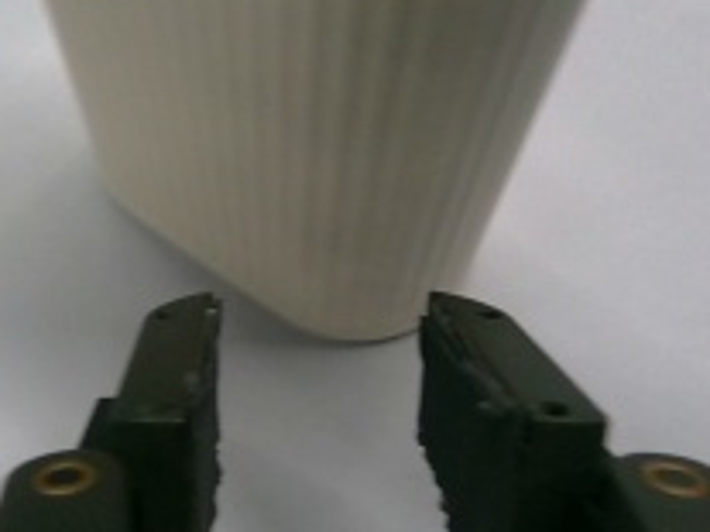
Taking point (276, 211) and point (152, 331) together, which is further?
point (276, 211)

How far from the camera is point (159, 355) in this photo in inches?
3.37

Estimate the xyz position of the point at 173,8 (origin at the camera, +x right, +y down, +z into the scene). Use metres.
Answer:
(-0.027, -0.038, 0.108)

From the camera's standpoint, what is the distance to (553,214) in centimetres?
18.9

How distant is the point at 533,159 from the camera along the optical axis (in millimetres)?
197

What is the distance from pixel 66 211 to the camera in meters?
0.18

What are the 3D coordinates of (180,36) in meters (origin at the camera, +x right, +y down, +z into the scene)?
(-0.027, -0.035, 0.112)

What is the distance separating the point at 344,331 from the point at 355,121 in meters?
0.06

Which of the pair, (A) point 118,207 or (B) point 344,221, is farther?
(A) point 118,207

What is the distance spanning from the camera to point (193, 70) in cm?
11.6

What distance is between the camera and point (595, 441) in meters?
0.07

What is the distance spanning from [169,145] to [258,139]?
1.01 inches

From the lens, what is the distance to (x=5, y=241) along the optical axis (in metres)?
0.17

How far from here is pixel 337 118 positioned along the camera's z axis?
4.38 inches

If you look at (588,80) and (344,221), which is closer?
(344,221)

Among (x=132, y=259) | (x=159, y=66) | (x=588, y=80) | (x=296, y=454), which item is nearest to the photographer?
(x=159, y=66)

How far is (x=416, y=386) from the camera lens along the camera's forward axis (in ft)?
0.53

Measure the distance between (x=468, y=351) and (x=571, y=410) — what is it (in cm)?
1.6

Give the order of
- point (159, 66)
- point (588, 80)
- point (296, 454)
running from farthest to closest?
point (588, 80)
point (296, 454)
point (159, 66)

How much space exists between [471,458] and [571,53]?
0.524 feet

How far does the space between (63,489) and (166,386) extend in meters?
0.02

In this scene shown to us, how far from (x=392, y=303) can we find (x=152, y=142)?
0.06 m

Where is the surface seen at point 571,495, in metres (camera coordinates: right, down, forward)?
(0.021, 0.023, 0.075)
